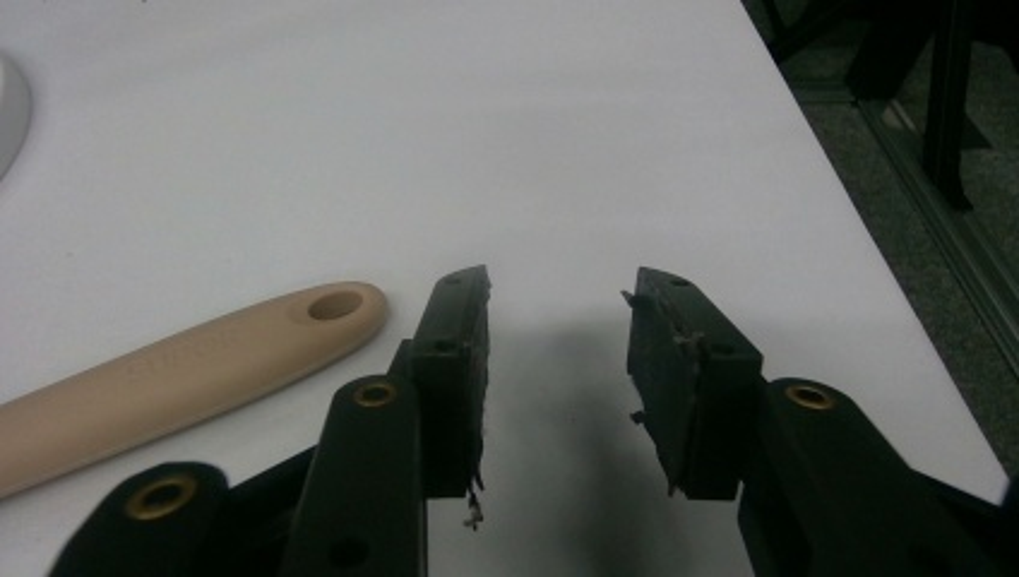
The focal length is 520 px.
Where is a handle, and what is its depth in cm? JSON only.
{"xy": [203, 371], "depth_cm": 11.2}
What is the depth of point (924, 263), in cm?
88.4
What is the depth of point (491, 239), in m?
0.151
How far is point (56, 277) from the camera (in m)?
0.150
